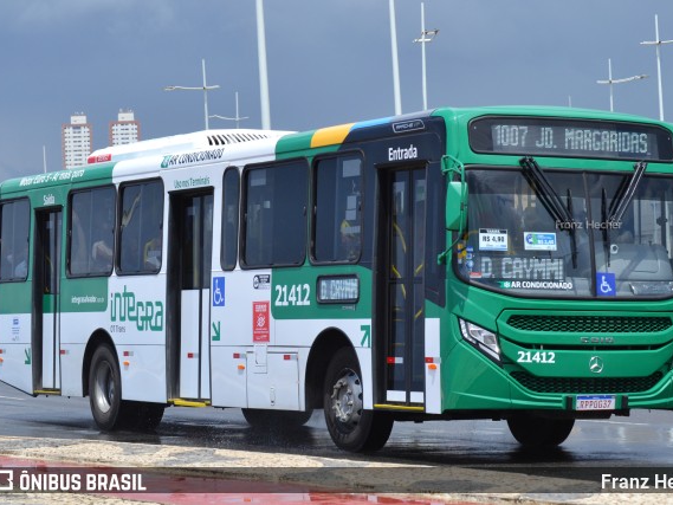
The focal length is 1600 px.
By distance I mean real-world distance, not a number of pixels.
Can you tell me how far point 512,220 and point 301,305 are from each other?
302 cm

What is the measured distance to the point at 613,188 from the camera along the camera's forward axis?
1453 cm

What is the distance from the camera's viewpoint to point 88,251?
20878 millimetres

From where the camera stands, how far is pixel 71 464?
14.2 m

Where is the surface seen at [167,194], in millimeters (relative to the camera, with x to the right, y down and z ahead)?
(-2017, -691, 19043)

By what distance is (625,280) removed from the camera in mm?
14283

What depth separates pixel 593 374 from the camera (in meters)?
14.1

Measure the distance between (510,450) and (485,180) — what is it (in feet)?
11.6

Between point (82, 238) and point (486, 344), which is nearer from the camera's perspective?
point (486, 344)

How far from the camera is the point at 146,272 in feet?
63.8

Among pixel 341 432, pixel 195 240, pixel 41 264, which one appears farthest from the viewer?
pixel 41 264

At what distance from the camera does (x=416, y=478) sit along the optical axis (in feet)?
39.2

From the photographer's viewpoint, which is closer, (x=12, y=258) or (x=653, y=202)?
(x=653, y=202)

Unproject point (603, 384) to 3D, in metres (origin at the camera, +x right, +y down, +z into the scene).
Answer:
(2.38, 1.18, 14.18)

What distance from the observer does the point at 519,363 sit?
1390cm

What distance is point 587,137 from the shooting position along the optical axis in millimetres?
14683

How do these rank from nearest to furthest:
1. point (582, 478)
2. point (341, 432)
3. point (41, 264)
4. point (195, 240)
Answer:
point (582, 478)
point (341, 432)
point (195, 240)
point (41, 264)

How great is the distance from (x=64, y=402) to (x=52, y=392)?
6092 mm

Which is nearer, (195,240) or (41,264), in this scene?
(195,240)

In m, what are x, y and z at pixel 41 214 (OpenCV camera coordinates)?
(-4.09, -0.53, 22.16)

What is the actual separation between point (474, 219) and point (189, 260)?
219 inches

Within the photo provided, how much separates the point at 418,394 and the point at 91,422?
8.79 metres

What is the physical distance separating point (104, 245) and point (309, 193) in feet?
16.5
